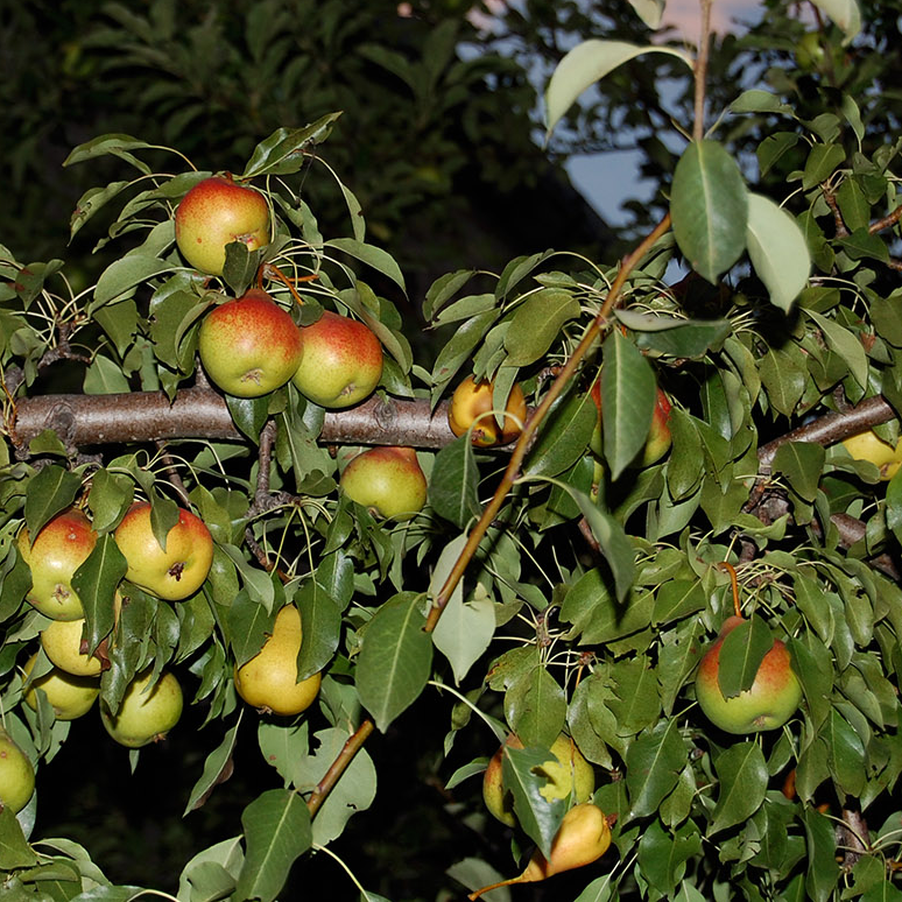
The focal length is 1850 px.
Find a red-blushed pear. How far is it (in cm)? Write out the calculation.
Position in the image: (755, 695)
Endpoints: (695, 684), (801, 695)
Span in the image = sqrt((801 - 695)^2 + (695 - 684)^2) = 107 px
Physical span ≈ 6.3 cm
Depth = focal length * physical span / span in the image = 1850 * 6.3 / 107 = 108.9 cm
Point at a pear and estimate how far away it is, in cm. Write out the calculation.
Position in the image: (279, 670)
Endpoints: (273, 713), (287, 605)
Span in the image = sqrt((287 - 273)^2 + (713 - 605)^2) = 109 px
Physical span ≈ 6.6 cm
Depth = focal length * physical span / span in the image = 1850 * 6.6 / 109 = 112.0 cm
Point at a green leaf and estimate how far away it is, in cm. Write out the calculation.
Position in the image: (591, 72)
Endpoints: (543, 97), (673, 48)
Span in the image = sqrt((673 - 543)^2 + (97 - 48)^2) = 139 px
Physical span ≈ 6.8 cm
Depth = focal length * physical span / span in the image = 1850 * 6.8 / 139 = 90.5 cm
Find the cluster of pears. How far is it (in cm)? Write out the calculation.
Position in the image: (261, 322)
Endpoints: (183, 197), (338, 408)
Span in the image = sqrt((338 - 183)^2 + (408 - 197)^2) = 262 px
Physical span ≈ 16.0 cm
Depth = focal length * physical span / span in the image = 1850 * 16.0 / 262 = 113.0 cm
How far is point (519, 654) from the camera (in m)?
1.137
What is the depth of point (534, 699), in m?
1.113
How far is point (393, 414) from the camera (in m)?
1.203
